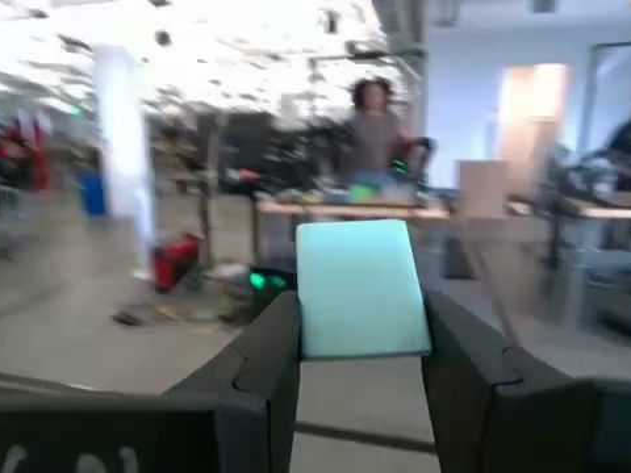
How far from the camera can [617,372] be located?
2.64 m

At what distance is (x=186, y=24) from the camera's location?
4808mm

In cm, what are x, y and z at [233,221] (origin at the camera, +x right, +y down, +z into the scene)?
(-99.5, -18.2, 508.6)

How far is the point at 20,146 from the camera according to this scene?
4850 millimetres

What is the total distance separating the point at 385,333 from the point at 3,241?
5.93 metres

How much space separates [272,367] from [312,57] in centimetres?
537.6

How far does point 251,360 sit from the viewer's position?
0.224 ft

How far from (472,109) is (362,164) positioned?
183.5 centimetres

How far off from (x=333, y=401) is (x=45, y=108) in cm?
475.4

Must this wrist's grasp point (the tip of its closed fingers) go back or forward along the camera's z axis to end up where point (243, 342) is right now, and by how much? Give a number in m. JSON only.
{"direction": "back", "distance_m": 0.034}

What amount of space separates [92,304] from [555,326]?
3679 millimetres

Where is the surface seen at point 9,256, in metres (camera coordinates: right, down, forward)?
(-3.346, 0.223, 4.495)

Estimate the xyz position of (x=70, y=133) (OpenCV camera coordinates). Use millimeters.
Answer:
(-2980, -1253, 5029)

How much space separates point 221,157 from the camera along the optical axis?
3709 millimetres

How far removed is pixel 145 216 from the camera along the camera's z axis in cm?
465.3

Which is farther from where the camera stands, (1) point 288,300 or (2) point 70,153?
(2) point 70,153

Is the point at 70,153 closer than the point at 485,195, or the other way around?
the point at 485,195

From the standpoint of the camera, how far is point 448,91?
479.5 centimetres

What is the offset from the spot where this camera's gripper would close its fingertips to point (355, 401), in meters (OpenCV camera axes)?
(0.217, 0.916, 2.289)

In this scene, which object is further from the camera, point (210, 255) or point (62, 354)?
point (210, 255)

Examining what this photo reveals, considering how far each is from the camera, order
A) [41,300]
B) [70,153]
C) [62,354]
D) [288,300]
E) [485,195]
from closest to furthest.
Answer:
[288,300], [62,354], [41,300], [485,195], [70,153]

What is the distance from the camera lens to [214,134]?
371.3 cm

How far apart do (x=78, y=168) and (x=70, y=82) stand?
1044 mm

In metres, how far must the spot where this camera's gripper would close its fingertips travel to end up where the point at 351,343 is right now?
0.02

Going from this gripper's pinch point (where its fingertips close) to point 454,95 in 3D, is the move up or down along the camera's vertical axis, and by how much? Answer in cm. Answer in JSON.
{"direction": "up", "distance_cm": 160.4}

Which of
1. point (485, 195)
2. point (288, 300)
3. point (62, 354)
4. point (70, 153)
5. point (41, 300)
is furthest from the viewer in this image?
point (70, 153)

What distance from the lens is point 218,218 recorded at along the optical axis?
16.695ft
